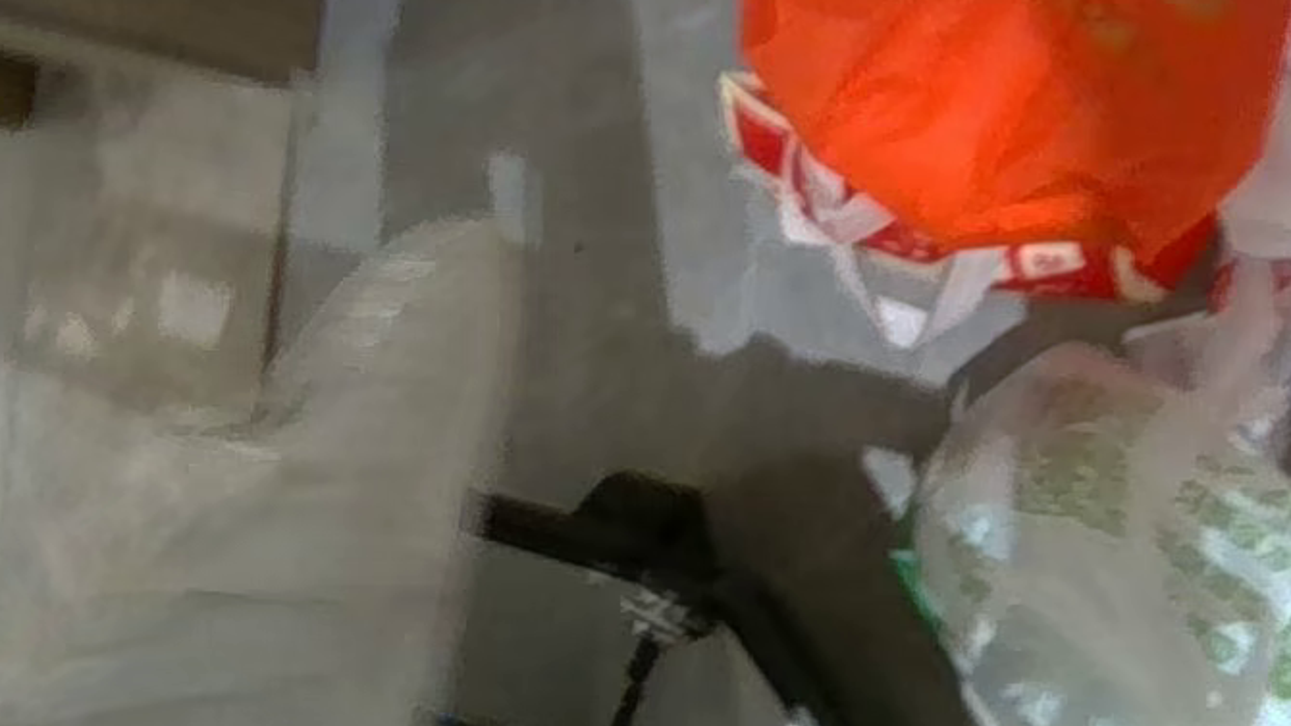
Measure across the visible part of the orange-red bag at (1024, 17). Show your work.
True size ≈ 23.7 cm
Opposite edges: (743, 12), (1290, 23)
Size in pixels = √((1290 - 743)² + (23 - 12)²) = 547 px
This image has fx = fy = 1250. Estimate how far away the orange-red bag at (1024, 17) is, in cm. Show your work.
Depth = focal length · true size / size in pixels = 1250 · 23.7 / 547 = 54.2 cm
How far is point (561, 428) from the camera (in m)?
0.903
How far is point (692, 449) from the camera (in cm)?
87.8
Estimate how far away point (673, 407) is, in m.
0.881
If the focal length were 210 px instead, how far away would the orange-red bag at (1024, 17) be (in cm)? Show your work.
Depth = focal length · true size / size in pixels = 210 · 23.7 / 547 = 9.1 cm
